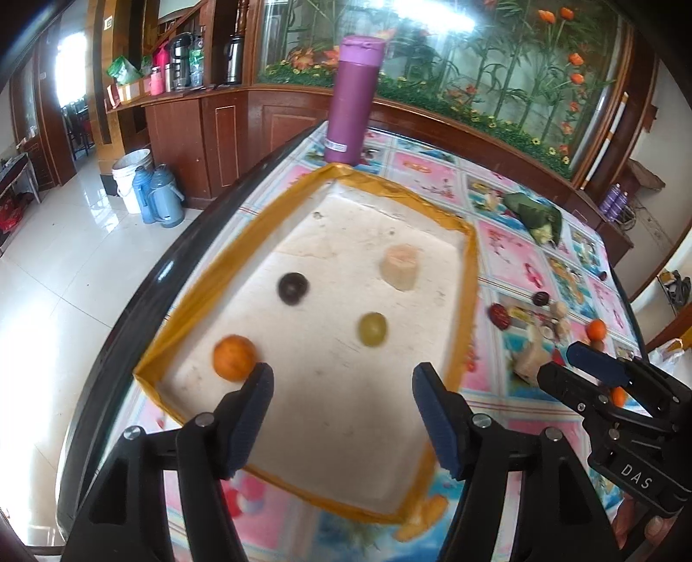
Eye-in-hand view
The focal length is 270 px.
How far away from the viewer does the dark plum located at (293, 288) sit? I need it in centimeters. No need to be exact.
21 centimeters or so.
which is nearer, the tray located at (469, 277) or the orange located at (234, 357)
The orange, I think.
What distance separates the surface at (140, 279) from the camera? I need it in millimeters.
Depth: 1063 millimeters.
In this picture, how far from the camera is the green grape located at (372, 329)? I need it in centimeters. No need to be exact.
Looks like 19 centimeters.
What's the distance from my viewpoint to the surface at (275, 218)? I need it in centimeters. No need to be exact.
Depth: 23 centimeters.
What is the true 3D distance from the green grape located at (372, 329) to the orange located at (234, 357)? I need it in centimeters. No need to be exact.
Somewhere around 10 centimeters.
